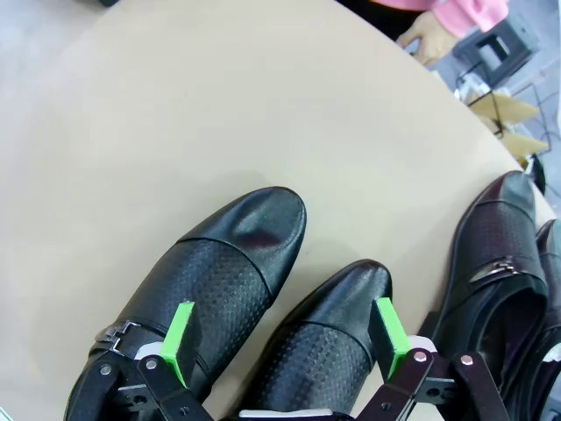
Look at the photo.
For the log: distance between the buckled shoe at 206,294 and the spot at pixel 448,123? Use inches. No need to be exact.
About 12 inches.
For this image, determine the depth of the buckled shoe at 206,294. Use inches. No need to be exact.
About 8 inches.
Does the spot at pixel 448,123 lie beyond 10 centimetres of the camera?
Yes.
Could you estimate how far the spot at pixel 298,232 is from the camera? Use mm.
About 235 millimetres.
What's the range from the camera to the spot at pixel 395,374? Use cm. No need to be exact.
About 8 centimetres.
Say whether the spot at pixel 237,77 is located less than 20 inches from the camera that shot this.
Yes.
